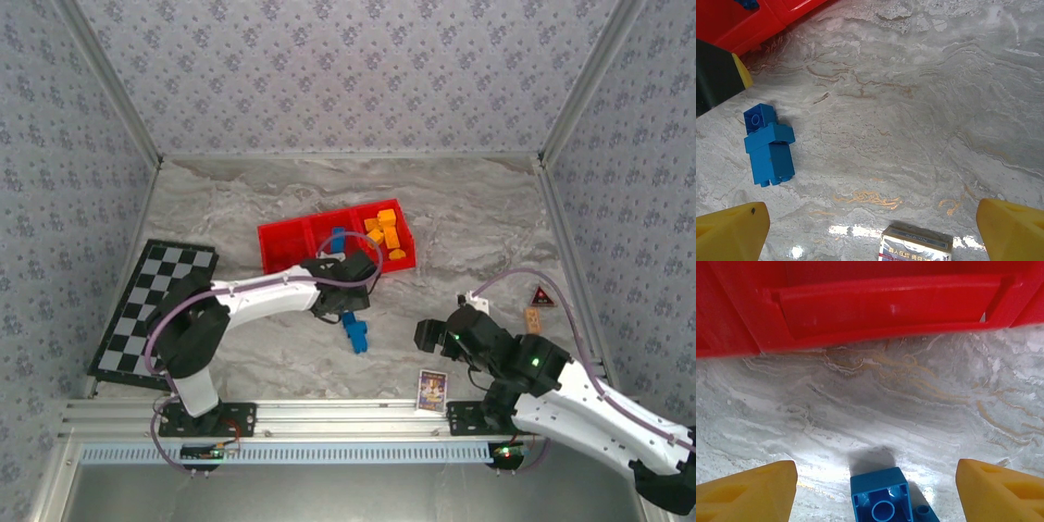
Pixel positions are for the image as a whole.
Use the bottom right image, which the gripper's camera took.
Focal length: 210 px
Input: What left-right and up-down translation of the end effector aligns it with the blue lego at x=879, y=503, leaving depth alone in centimeters?
Output: Right: 0.3 cm, down: 3.9 cm.
Input: sideways + vertical offset from gripper axis to the red tray at x=886, y=299
In centimeters, please.
Output: Right: 0.4 cm, up: 6.8 cm.
Input: How far is the blue lego at x=879, y=503 in front of your fingers, counting only the direction they point in centimeters?
Output: About 1.4 cm.
Input: What forward distance along the gripper's axis separates the fingertips from the red tray at x=886, y=299 in centimeters?
Output: About 2.3 cm.
